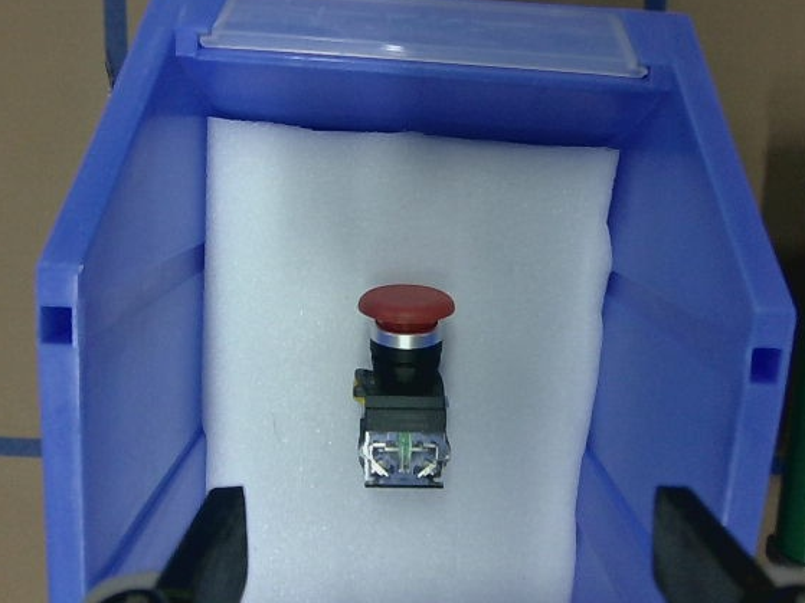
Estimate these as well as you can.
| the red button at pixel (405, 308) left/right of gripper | left |
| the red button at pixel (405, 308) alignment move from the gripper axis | 13 millimetres left and 29 millimetres up |
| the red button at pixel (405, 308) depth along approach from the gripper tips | 96 millimetres |
